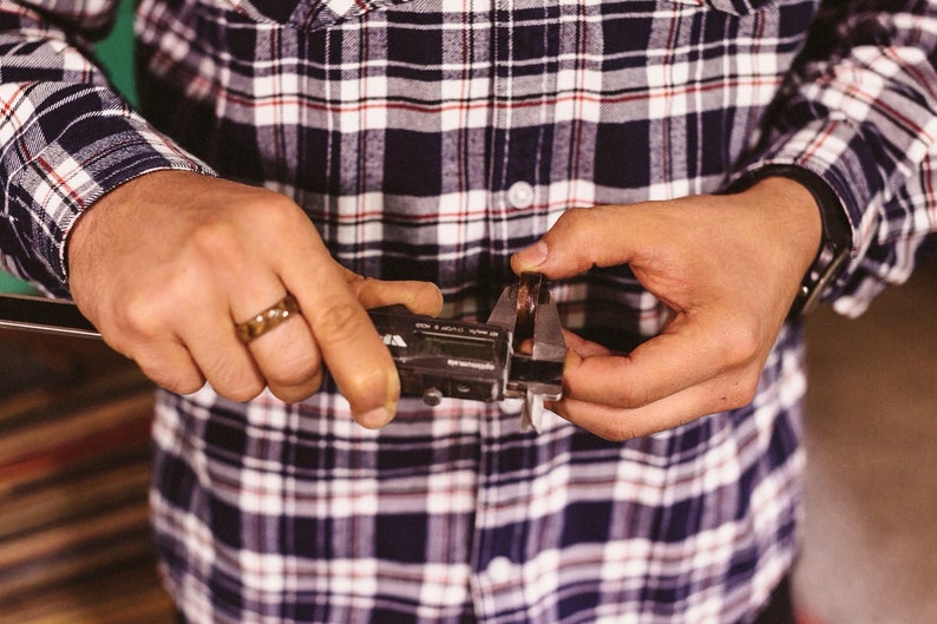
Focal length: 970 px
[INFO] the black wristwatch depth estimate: 394 millimeters
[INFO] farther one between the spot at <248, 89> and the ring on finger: The spot at <248, 89>
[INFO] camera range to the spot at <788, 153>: 399 millimeters
